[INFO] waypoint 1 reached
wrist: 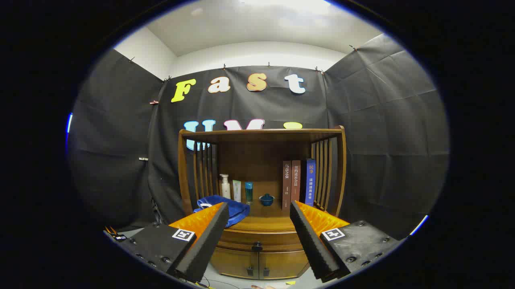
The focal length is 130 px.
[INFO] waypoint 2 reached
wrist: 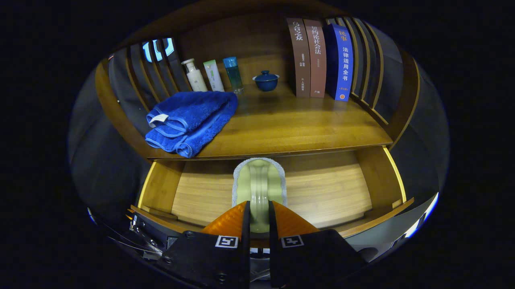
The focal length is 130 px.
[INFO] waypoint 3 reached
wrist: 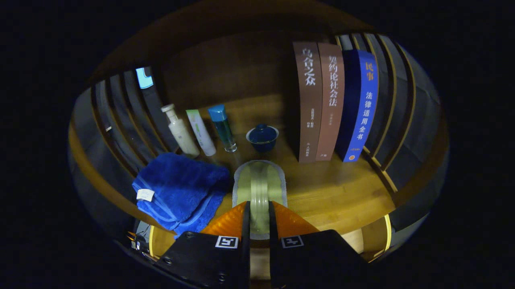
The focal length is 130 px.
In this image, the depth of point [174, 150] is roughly 13.6 inches.
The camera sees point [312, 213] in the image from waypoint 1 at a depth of 4.2 inches.
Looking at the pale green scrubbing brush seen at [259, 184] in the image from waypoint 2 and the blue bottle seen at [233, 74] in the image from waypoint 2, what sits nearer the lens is the pale green scrubbing brush.
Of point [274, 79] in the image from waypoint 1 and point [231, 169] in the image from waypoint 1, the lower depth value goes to point [231, 169] in the image from waypoint 1.
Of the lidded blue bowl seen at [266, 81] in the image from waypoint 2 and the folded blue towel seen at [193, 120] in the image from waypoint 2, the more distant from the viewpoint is the lidded blue bowl.
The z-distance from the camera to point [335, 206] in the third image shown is 6.9 inches.
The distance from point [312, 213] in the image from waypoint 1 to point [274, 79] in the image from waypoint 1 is 54.2 inches.
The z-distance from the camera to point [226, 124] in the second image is 10.3 inches.
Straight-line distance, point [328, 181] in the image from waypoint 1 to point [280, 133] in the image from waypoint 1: 11.2 inches.
